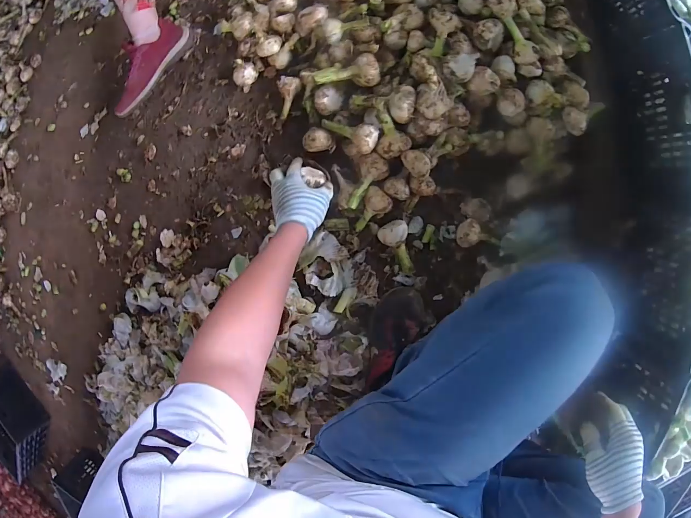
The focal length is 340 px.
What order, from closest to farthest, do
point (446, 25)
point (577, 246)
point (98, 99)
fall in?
point (446, 25) < point (577, 246) < point (98, 99)

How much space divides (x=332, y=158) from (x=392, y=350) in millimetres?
372

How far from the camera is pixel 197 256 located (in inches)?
26.13

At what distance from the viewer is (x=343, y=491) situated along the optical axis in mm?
311

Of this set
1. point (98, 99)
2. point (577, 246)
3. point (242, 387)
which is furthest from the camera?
point (98, 99)

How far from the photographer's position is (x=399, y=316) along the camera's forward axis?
23.85 inches

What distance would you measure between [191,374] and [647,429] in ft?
2.455

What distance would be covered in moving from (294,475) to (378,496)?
0.125 metres

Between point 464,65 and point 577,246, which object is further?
point 577,246

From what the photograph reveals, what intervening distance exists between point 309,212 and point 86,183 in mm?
657

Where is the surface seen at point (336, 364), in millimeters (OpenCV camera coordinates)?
(-19, 197, 609)

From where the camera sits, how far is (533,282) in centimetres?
31.0

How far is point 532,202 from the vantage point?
0.568 m

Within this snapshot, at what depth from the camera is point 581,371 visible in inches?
11.29

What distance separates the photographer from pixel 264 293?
0.383 metres

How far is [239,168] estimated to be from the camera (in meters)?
0.641

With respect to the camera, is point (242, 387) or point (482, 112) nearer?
point (242, 387)

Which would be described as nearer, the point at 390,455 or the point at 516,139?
the point at 390,455

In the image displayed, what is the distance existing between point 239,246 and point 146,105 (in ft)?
1.383

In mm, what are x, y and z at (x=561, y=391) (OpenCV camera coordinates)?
(237, 145, 292)

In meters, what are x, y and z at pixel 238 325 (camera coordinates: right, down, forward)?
(-0.111, 0.067, 0.331)

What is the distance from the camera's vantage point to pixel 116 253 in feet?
2.230

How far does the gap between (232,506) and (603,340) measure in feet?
1.249
